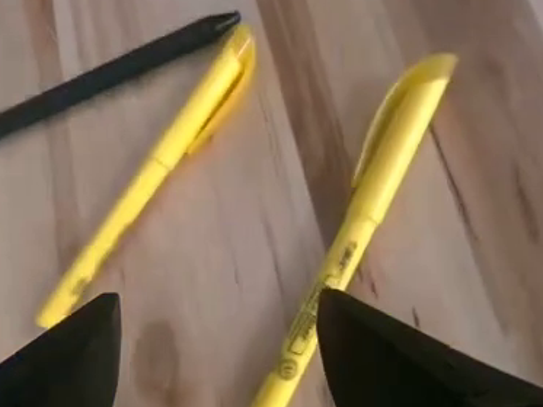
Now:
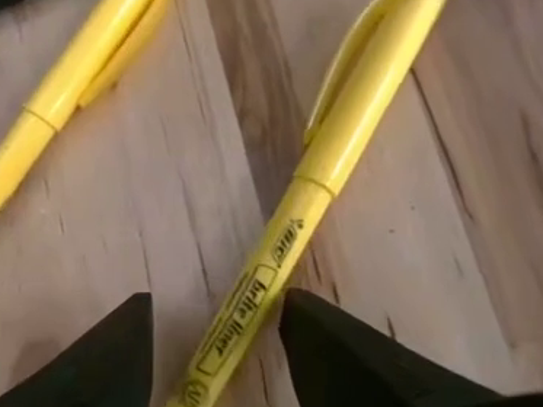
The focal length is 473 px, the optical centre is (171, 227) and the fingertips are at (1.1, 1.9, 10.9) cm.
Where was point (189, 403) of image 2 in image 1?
[284, 375]
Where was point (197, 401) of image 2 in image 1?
[290, 374]
